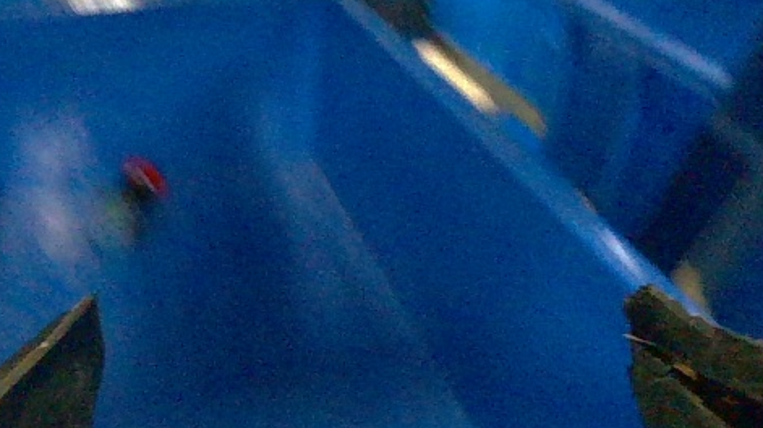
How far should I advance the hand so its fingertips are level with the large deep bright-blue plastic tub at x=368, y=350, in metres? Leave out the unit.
0.256
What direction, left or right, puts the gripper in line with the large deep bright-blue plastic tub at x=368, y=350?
right
